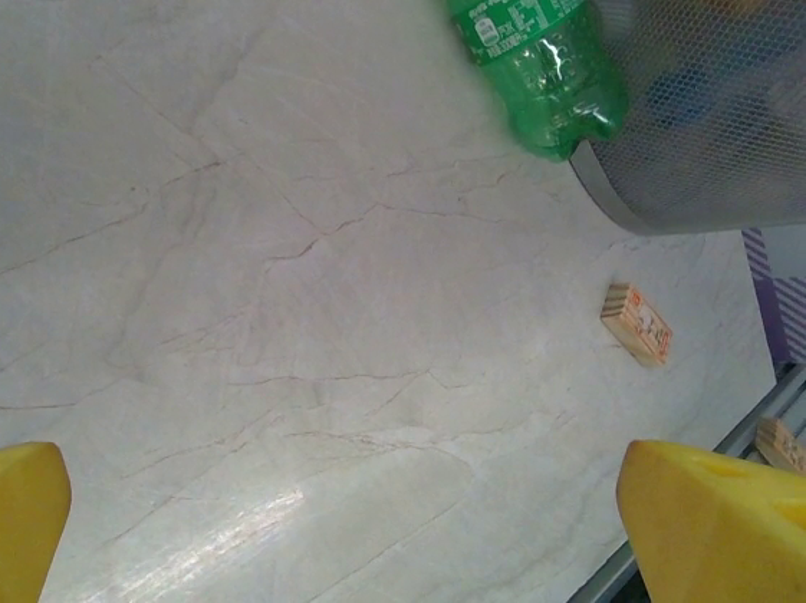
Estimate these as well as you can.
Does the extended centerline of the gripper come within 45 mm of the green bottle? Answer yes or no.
No
